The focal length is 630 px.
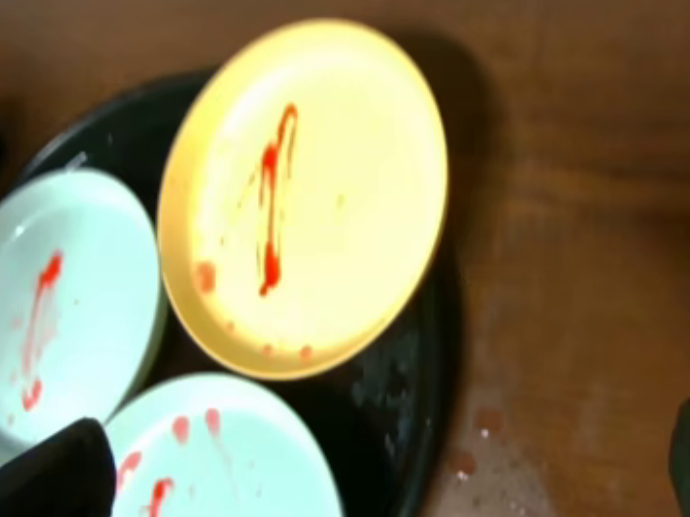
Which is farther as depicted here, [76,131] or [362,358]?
[76,131]

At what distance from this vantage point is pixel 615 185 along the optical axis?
0.289 metres

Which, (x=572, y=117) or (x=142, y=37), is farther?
(x=142, y=37)

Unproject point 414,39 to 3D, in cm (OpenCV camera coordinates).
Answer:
(4.1, -12.7, 36.0)

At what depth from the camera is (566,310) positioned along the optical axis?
11.19 inches

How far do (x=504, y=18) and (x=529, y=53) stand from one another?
0.093 ft

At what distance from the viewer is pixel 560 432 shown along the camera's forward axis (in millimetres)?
272

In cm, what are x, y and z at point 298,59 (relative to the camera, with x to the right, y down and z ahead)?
(-2.5, -10.8, 33.9)

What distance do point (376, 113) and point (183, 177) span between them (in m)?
0.126

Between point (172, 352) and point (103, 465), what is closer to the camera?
point (103, 465)

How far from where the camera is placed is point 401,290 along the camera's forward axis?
288mm

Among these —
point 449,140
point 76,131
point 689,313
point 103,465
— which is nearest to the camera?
point 103,465

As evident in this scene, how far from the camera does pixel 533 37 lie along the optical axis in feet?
1.076

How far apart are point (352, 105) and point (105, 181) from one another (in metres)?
0.174

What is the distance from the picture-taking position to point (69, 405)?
38.5cm

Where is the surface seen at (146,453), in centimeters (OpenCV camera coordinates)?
(-10.6, 10.5, 34.9)

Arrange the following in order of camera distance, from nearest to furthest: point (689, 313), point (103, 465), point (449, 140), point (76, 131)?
1. point (103, 465)
2. point (689, 313)
3. point (449, 140)
4. point (76, 131)

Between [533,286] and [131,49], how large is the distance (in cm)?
34.4

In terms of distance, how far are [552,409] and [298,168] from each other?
17.6 cm

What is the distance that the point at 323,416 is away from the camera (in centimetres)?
31.7

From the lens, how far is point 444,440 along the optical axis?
0.960 feet

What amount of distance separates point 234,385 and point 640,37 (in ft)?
0.880

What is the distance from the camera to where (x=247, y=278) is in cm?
35.0
